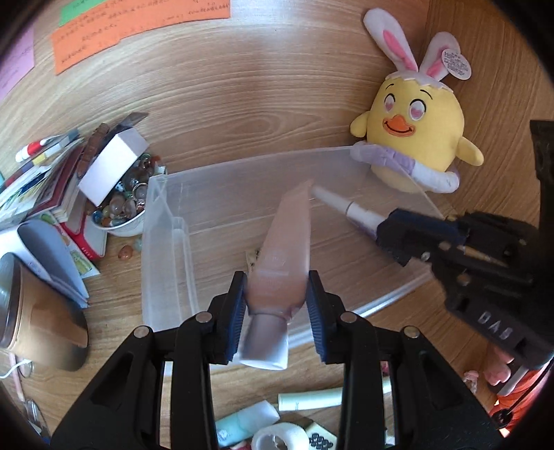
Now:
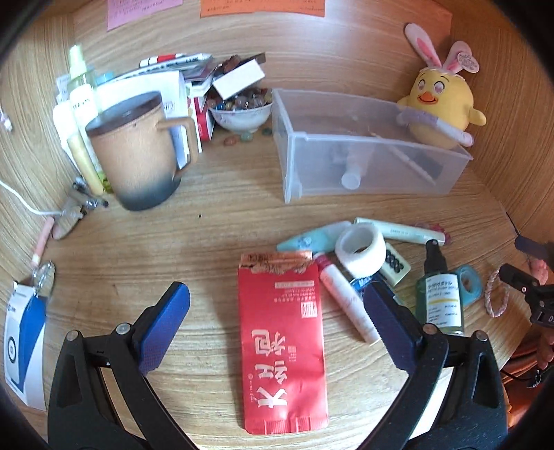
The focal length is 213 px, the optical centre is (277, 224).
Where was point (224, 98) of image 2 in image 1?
[97, 204]
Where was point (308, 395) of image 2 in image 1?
out of view
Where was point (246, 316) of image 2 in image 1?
out of view
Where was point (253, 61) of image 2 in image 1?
[118, 138]
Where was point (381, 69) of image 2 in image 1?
[327, 82]
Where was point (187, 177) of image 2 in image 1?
[94, 322]
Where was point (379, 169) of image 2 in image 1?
hidden
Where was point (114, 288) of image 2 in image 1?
out of view
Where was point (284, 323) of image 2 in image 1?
out of view
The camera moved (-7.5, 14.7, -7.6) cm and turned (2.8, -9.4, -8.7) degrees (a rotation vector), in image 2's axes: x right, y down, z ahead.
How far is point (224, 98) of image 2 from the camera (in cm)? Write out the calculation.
Match in image 1: (97, 204)
Lens distortion: too large to triangulate
Depth ≈ 26.7 cm
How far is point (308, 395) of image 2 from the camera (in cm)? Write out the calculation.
Match in image 1: out of view, so can't triangulate
Depth ≈ 10.3 cm
